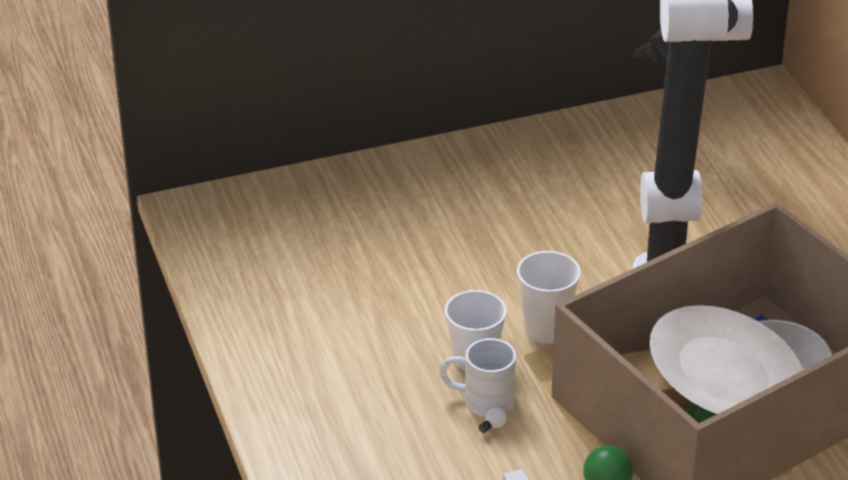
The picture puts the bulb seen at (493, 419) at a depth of three hundred centimetres.
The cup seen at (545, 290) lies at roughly three hundred seven centimetres from the camera.
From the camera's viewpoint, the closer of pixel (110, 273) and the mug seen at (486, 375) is the mug seen at (486, 375).
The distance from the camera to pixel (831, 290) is three hundred eight centimetres.
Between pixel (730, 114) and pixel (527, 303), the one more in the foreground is pixel (527, 303).
